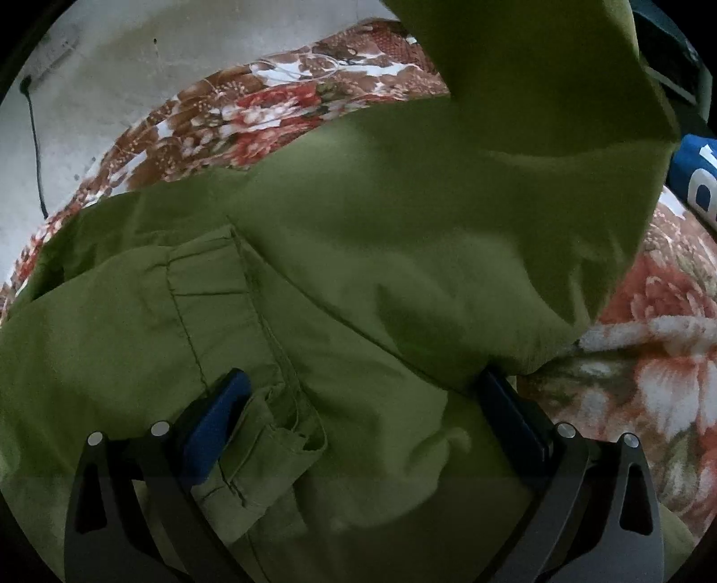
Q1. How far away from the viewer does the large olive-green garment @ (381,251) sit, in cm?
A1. 12.6 centimeters

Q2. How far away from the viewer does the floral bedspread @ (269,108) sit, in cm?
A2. 36.6 centimeters

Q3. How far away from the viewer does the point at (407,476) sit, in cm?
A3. 8.9 centimeters

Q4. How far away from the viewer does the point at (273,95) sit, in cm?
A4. 38.5 centimeters

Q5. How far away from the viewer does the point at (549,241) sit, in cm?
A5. 10.3 centimeters

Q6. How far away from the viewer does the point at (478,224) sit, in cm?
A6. 11.7 centimeters

